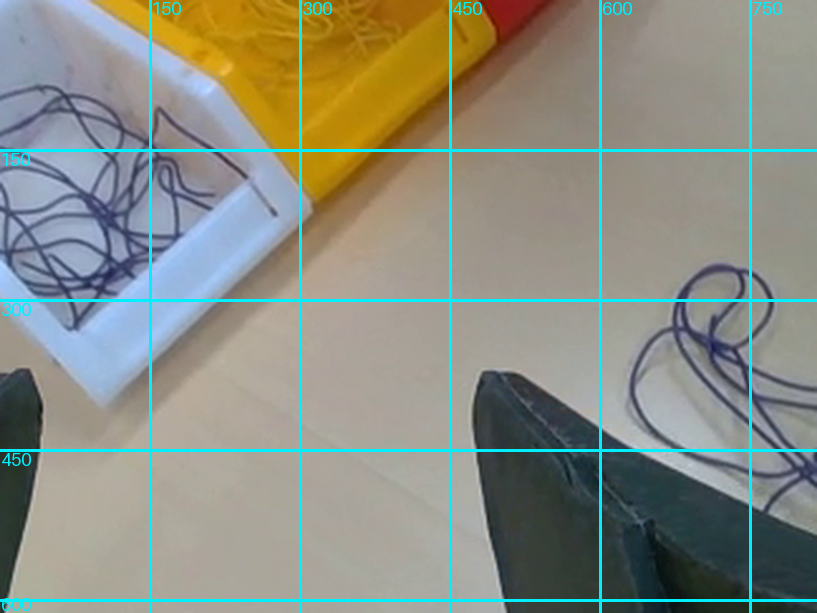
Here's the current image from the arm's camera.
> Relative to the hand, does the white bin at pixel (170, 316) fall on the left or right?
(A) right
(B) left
B
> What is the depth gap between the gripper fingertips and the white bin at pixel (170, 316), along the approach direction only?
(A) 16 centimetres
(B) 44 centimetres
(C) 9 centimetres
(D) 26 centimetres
A
